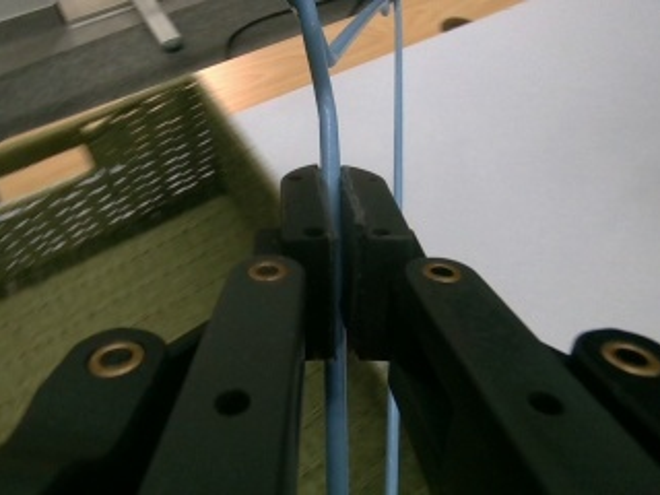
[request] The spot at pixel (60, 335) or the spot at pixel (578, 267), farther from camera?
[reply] spot at pixel (578, 267)
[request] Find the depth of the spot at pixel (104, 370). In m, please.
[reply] 0.060
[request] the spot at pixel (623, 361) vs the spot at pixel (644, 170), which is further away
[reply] spot at pixel (644, 170)
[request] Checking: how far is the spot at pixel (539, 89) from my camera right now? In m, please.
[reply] 0.482
